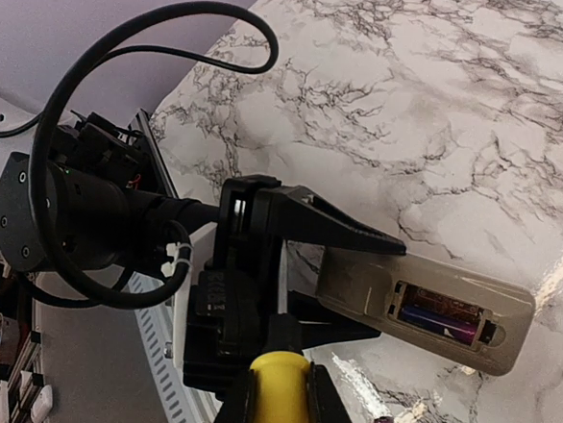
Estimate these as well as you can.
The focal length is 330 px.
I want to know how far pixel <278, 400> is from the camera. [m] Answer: 0.077 m.
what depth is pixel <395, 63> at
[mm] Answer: 288 mm.
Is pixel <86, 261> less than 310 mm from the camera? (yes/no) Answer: Yes.
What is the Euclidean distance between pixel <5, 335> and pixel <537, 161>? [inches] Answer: 100.2 in.
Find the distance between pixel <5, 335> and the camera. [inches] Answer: 60.5 in.
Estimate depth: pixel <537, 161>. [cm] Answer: 17.9 cm.
